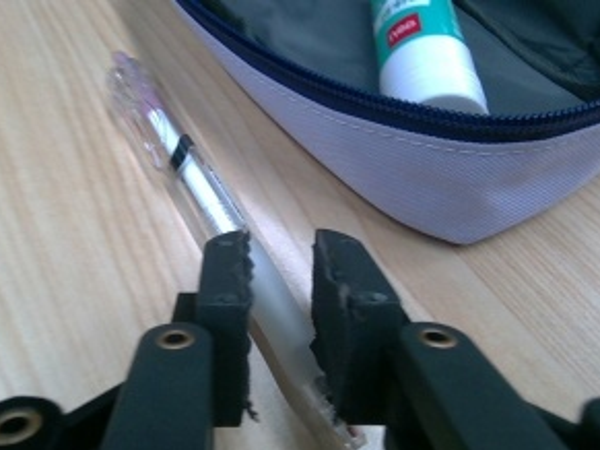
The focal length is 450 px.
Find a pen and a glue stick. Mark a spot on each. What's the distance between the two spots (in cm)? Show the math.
Pen: pixel (155, 135), depth: about 14.5 cm
Glue stick: pixel (429, 77), depth: about 11.6 cm
Difference across the image: about 7.7 cm
Depth difference = 14.5 - 11.6 = 2.9 cm
Straight-line distance = sqrt(difference across the image^2 + depth difference^2) = sqrt(7.7^2 + 2.9^2) = 8.2 cm
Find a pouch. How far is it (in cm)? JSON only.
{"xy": [462, 172], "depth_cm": 10.5}
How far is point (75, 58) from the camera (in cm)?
17.5
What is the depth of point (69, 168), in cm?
14.4
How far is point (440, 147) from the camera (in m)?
0.10
